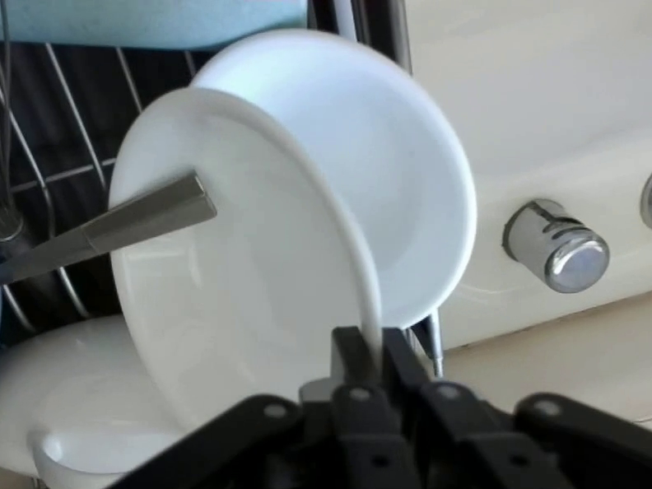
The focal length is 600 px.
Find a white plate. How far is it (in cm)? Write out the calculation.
Location: (353, 108)
Opposite edges: (264, 33), (460, 277)
Span in pixels = √((460 - 264)² + (277 - 33)²) = 313 px
True span ≈ 11.3 cm
Distance = focal length × true span / span in pixels = 600 × 11.3 / 313 = 21.7 cm
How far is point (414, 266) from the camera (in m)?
0.239
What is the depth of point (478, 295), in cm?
42.9
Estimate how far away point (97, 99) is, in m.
0.303
